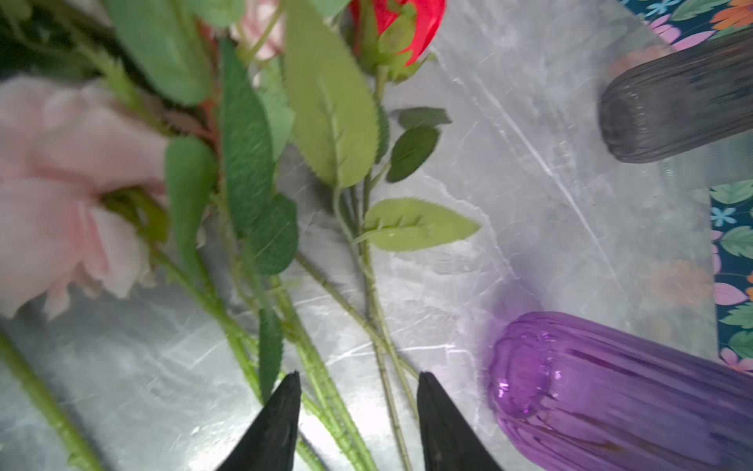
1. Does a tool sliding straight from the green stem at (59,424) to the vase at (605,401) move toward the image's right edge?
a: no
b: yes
b
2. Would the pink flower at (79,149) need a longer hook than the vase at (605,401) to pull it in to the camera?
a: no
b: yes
a
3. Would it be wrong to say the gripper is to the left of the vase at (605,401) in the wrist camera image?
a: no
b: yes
a
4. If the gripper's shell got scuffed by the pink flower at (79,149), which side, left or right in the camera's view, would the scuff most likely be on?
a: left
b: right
a
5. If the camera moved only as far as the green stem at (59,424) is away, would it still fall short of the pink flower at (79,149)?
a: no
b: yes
a
